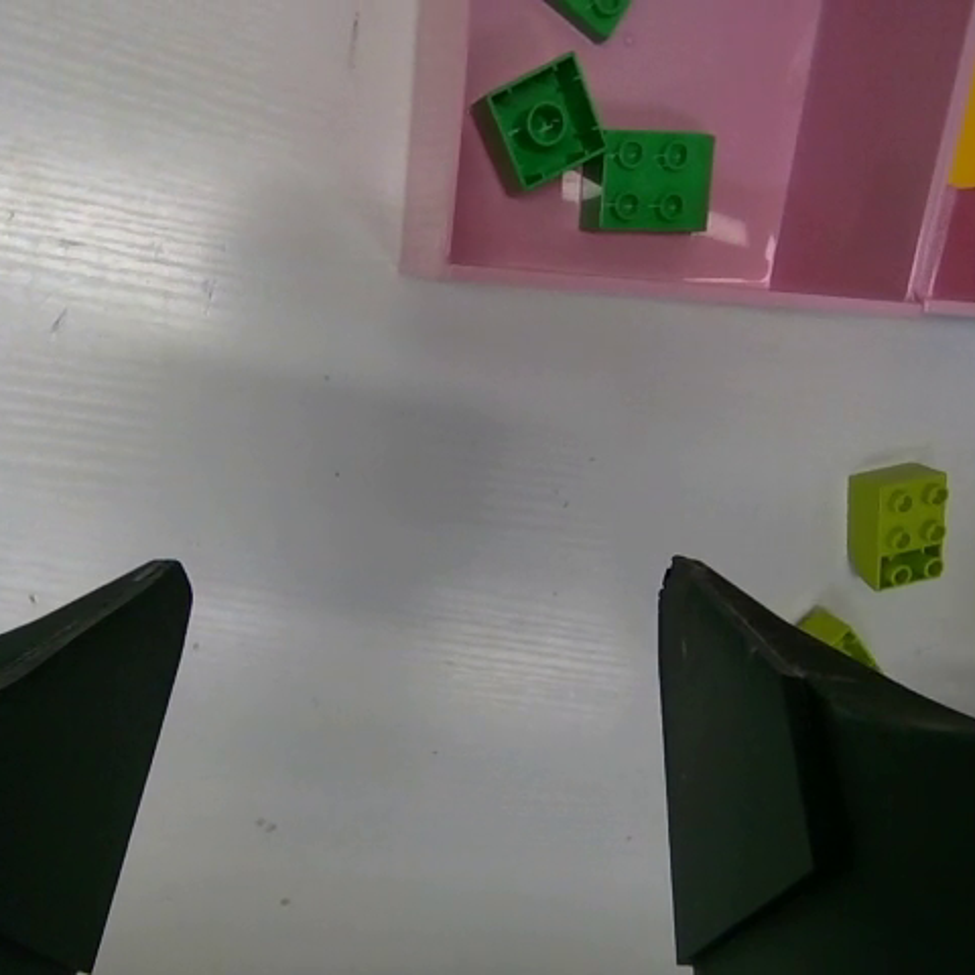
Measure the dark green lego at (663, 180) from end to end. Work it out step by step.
Actual size ≈ 4.2 cm
Edges: (592, 179), (710, 182)
Size in the image = √((710 - 592)² + (182 - 179)²) = 118 px
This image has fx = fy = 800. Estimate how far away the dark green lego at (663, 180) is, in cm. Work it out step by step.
Depth = focal length × actual size / size in the image = 800 × 4.2 / 118 = 28.5 cm
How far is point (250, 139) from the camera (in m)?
0.259
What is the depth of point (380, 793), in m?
0.334
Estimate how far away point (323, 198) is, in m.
0.268
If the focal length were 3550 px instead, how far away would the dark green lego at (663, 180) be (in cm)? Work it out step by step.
Depth = focal length × actual size / size in the image = 3550 × 4.2 / 118 = 126.4 cm
